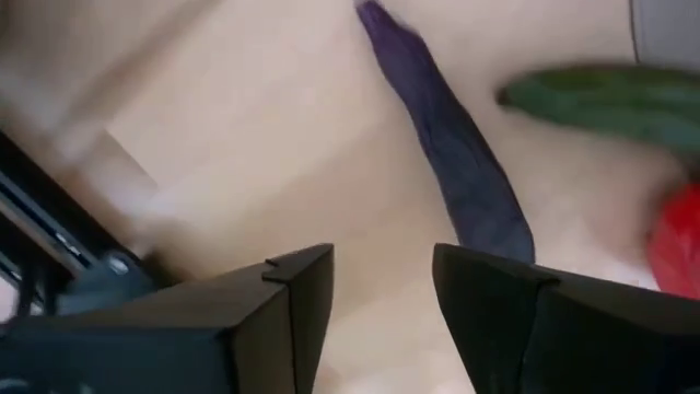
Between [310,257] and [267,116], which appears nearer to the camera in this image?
[310,257]

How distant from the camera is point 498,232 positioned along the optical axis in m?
0.200

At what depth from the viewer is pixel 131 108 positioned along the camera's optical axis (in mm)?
198

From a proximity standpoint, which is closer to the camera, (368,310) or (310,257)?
(310,257)

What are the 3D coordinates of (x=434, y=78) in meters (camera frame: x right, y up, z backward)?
(0.041, 0.061, -0.177)

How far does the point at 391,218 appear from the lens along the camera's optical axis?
0.215 metres

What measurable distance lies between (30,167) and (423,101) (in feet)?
0.767

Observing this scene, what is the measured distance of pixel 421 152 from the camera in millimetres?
197

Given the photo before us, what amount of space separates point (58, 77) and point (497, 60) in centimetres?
23.4

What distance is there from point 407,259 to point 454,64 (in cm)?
11.8

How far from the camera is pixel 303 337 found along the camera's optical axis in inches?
2.84

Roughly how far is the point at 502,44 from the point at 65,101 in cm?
23.8

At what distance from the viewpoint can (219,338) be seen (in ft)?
0.122

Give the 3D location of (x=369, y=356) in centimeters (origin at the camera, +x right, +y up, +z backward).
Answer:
(1.2, -11.6, -26.4)

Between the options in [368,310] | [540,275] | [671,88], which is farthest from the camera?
[368,310]

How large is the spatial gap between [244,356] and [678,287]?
0.694 feet

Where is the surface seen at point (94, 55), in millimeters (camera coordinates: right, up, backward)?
(-138, 77, -186)

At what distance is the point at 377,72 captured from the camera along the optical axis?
0.181 m

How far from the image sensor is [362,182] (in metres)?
0.207

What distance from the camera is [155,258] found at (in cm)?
24.0

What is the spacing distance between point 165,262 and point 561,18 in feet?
0.887

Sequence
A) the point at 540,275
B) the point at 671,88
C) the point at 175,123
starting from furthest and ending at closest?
the point at 175,123 > the point at 671,88 > the point at 540,275
